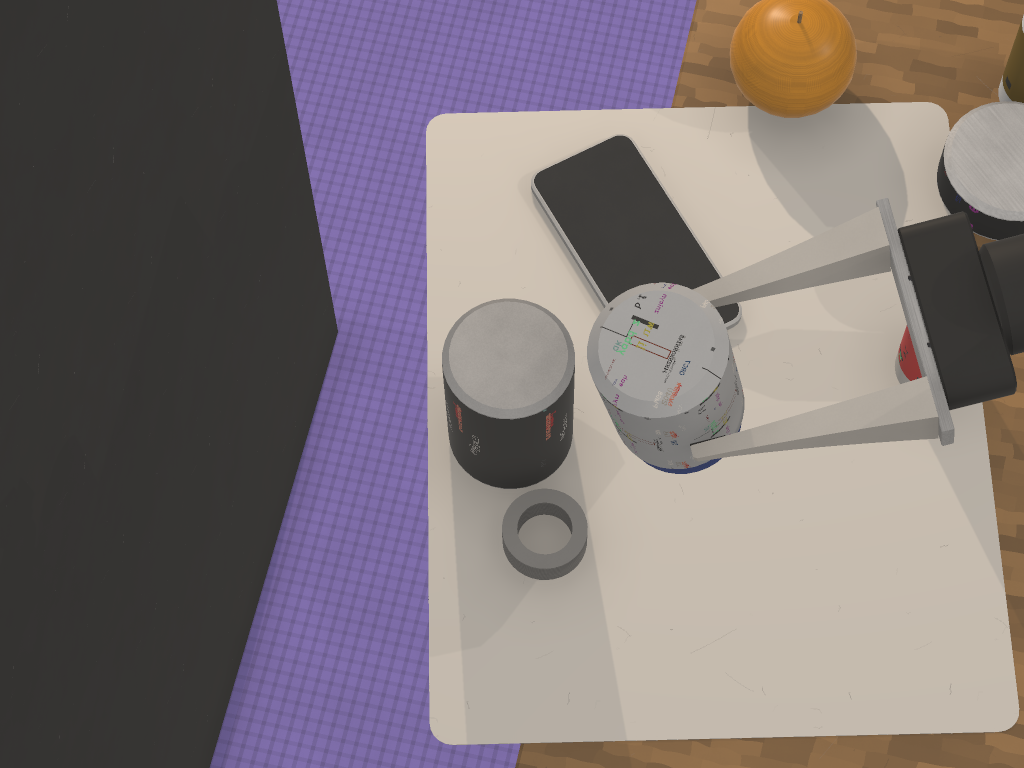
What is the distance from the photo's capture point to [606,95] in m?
2.382

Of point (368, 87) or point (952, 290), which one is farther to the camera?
point (368, 87)

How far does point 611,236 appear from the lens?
1.384m

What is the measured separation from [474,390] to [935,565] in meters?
0.294

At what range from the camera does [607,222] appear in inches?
54.66

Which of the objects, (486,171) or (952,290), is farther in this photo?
(486,171)

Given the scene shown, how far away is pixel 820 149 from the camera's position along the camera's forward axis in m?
1.418

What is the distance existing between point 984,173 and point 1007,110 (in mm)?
48

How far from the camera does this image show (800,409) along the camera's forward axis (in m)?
1.342

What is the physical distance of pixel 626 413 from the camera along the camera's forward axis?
3.305ft

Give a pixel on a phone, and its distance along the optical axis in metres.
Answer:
(623, 223), 1.388 metres

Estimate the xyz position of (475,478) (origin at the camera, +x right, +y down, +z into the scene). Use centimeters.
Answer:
(-2.2, 5.6, 132.0)

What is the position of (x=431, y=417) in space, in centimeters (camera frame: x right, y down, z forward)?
(-4.8, 2.0, 134.3)

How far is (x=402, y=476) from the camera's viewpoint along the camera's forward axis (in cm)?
220.0

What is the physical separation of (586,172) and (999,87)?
0.896ft

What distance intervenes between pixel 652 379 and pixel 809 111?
1.458ft

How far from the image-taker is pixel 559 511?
1304 mm
